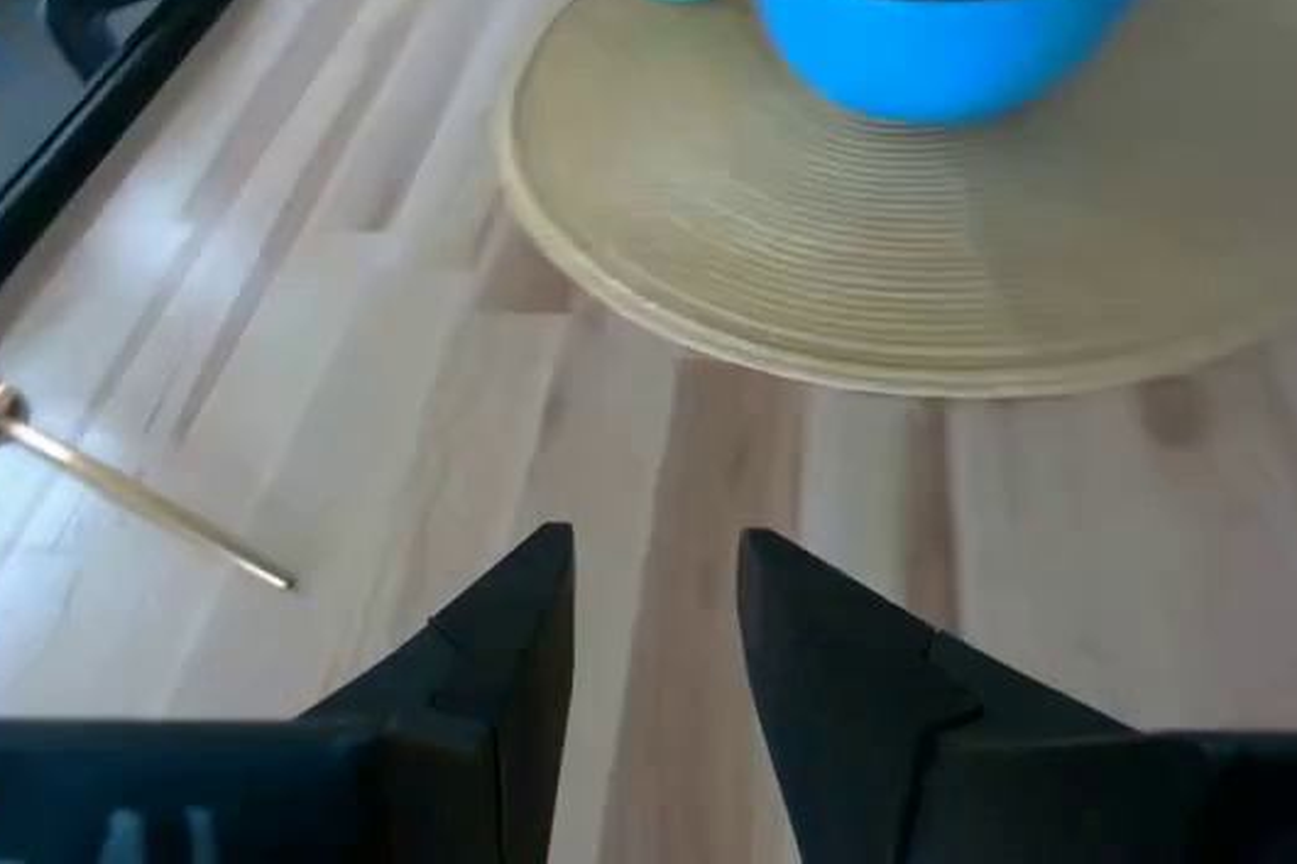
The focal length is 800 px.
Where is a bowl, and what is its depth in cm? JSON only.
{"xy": [938, 57], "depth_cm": 27.9}
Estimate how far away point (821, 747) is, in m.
0.079
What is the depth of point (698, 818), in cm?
19.7
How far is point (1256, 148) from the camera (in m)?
0.295
